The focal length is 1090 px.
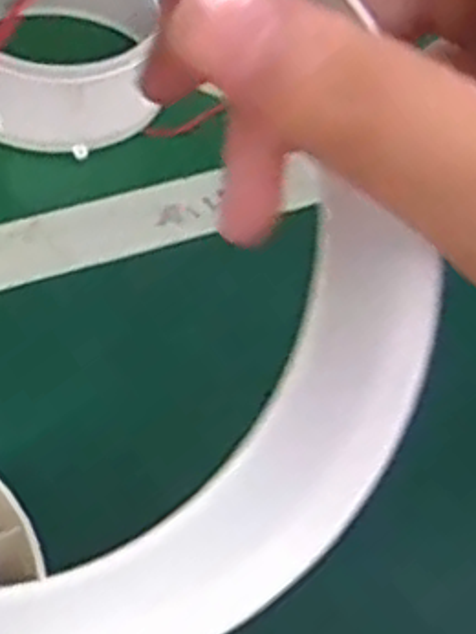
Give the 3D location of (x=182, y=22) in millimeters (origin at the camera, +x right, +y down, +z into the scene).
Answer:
(-8, -42, 151)

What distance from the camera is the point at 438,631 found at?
1.362 ft

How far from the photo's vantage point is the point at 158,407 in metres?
0.416

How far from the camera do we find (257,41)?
0.487ft

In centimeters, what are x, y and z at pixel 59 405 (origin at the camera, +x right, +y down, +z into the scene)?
(-7.0, 3.4, 43.6)

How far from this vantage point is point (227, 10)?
149 millimetres

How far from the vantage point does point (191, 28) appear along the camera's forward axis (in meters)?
0.151

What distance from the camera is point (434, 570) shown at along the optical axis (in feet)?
1.347

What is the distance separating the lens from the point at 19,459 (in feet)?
1.388

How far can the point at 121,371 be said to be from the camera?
43.5 centimetres

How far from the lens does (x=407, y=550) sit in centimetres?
41.2

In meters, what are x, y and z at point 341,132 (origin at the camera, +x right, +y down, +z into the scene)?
(0.014, -0.026, 0.152)
